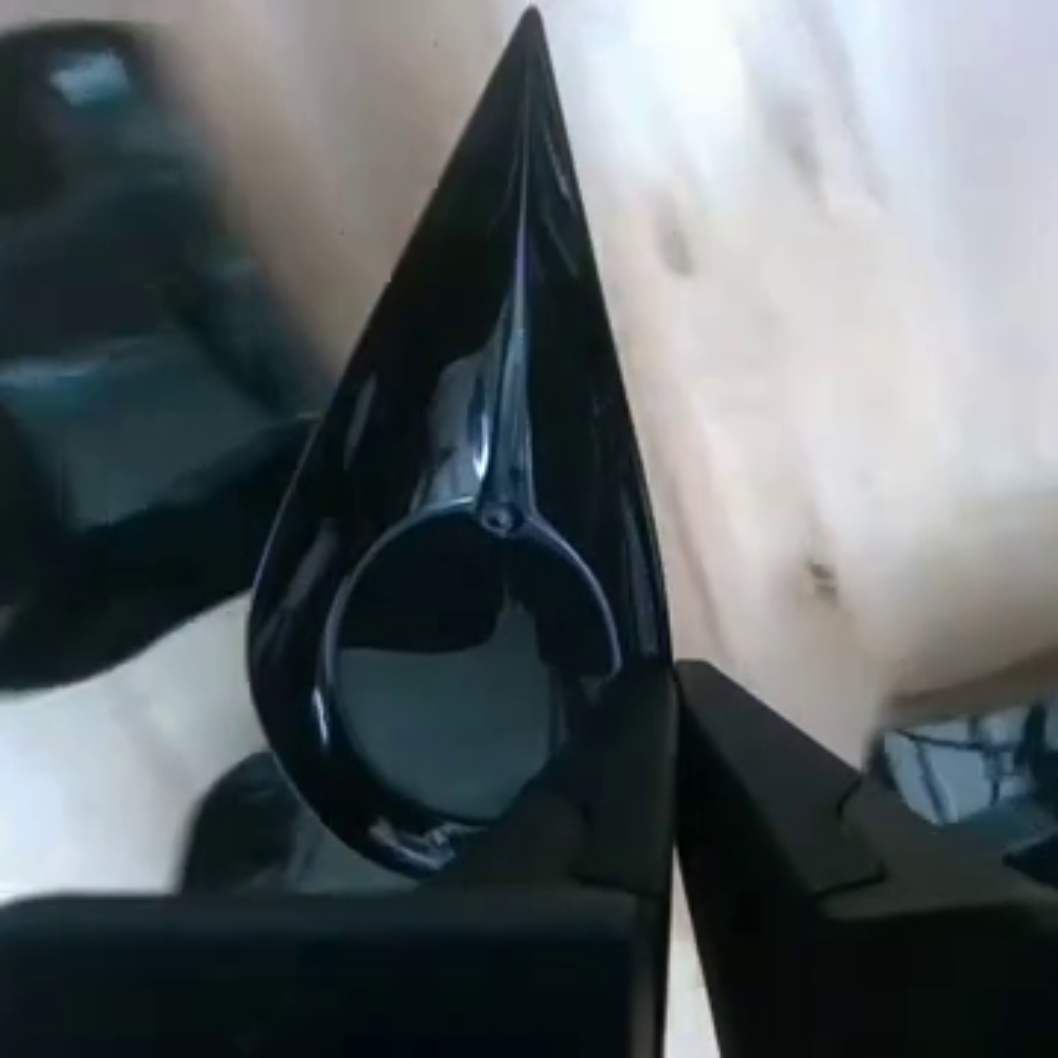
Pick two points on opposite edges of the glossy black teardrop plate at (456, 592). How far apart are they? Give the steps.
Real size ≈ 3.9 cm
Edges: (343, 382), (650, 530)
Size in the image = √((650 − 343)² + (530 − 382)²) = 341 px
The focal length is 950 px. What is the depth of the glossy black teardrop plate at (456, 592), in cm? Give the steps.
Distance from the camera = focal length × real size / size in the image = 950 × 3.9 / 341 = 10.9 cm
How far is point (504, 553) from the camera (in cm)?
10.9
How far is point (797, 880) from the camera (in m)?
0.062
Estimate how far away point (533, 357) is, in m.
0.106
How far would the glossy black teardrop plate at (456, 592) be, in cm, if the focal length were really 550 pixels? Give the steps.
Distance from the camera = focal length × real size / size in the image = 550 × 3.9 / 341 = 6.3 cm
